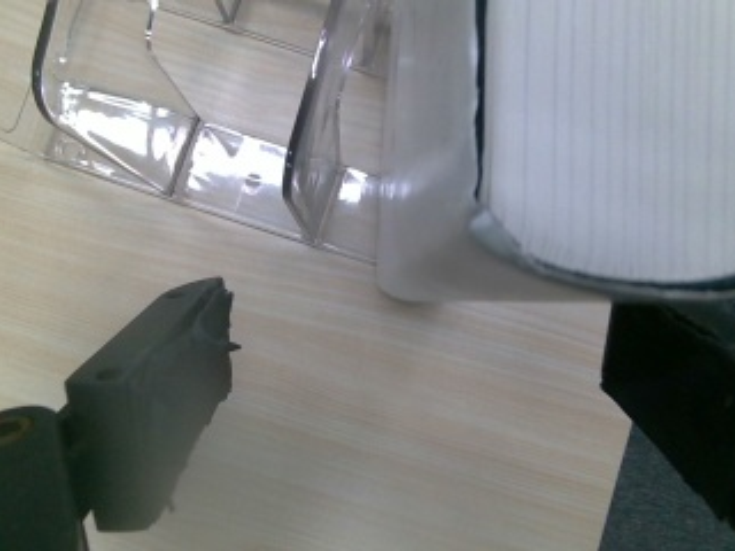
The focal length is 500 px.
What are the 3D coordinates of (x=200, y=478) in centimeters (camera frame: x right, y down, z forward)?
(-8.8, 10.8, 26.5)

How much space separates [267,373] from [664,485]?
99.1 centimetres

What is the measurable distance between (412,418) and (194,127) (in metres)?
0.197

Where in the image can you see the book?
(616, 138)

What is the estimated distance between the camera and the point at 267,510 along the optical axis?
0.869 feet

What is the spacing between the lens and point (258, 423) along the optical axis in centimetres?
26.7

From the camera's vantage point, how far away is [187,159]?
27.2 centimetres

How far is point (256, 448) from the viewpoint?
0.266m

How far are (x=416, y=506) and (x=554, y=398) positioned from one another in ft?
0.309

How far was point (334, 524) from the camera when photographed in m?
0.265

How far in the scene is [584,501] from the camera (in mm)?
267

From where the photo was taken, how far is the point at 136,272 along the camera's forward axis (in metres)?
0.269

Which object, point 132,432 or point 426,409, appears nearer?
point 132,432

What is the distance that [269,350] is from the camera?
26.8cm

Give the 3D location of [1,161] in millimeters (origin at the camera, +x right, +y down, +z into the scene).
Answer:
(-198, -62, 271)

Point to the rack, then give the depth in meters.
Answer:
(175, 125), 0.273 meters

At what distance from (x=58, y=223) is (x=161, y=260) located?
5.9cm

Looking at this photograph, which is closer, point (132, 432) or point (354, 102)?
point (132, 432)
